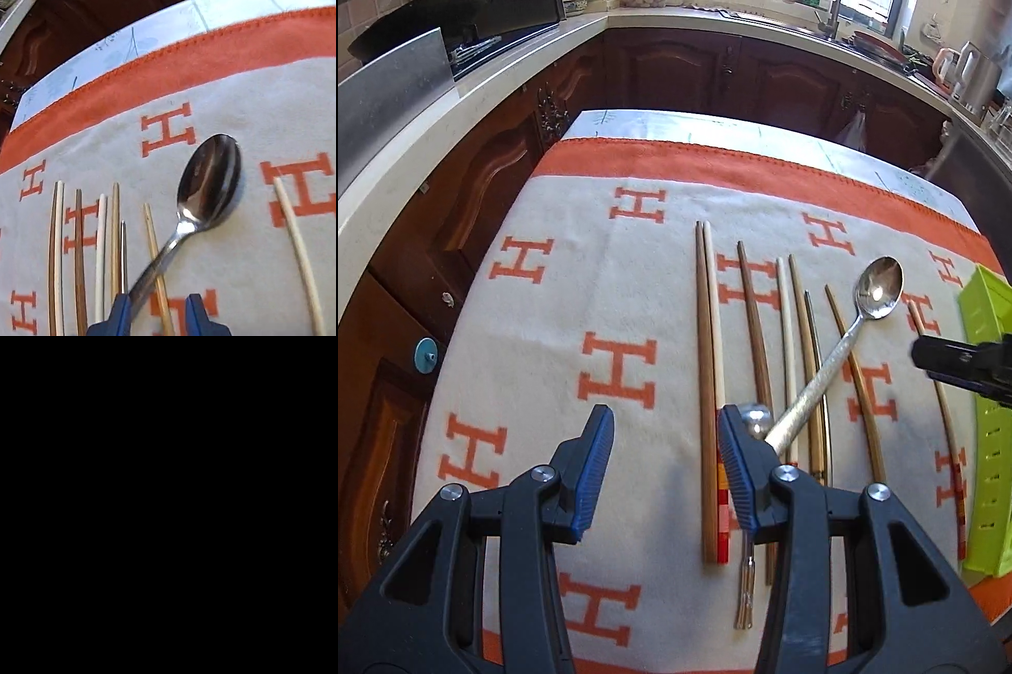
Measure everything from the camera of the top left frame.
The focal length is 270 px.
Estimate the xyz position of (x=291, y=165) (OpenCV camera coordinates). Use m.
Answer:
(0.079, -0.005, 0.162)

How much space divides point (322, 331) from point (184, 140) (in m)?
0.163

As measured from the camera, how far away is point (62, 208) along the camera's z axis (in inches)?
9.52

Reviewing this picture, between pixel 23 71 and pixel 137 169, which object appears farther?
pixel 23 71

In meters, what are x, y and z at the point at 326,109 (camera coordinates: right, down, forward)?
(0.112, -0.047, 0.167)

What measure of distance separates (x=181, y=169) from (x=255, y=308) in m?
0.108

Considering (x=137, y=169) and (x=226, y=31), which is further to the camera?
(x=226, y=31)

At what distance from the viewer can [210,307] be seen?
14.4 centimetres

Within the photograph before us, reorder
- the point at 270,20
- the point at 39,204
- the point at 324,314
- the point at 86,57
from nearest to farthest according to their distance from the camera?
the point at 324,314 < the point at 270,20 < the point at 39,204 < the point at 86,57

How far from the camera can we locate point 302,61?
193mm

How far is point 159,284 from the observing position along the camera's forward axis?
0.164m

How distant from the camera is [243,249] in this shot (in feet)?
0.500

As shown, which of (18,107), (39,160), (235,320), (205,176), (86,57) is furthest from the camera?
(18,107)

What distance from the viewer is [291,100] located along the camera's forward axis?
0.183m

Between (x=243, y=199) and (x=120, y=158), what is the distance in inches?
4.49

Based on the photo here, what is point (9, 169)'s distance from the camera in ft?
1.091

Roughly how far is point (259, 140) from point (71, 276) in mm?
184

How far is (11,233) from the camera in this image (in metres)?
0.271

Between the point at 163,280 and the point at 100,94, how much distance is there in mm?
214

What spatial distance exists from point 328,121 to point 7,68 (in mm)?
628

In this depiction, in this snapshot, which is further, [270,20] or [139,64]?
[139,64]

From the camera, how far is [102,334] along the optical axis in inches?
3.27

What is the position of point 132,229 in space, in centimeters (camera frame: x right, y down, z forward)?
(-2.6, 4.5, 19.5)
